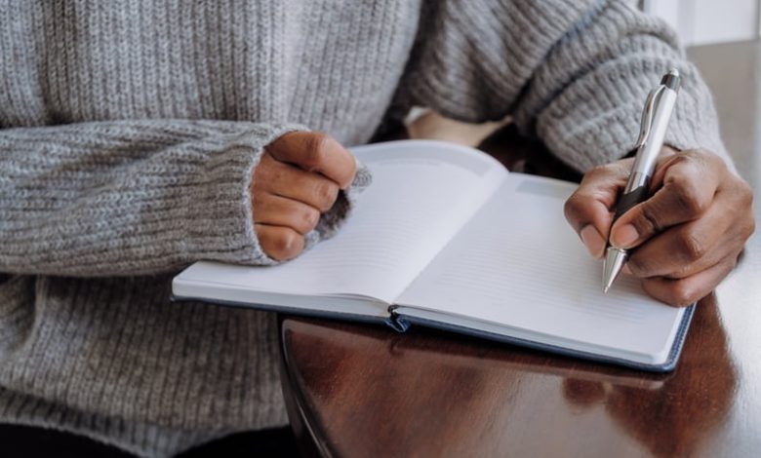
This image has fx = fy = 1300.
The pen — how wide is it in reality in mm? Digits only.
12

Need the bigger of the pen and the open notebook.
open notebook

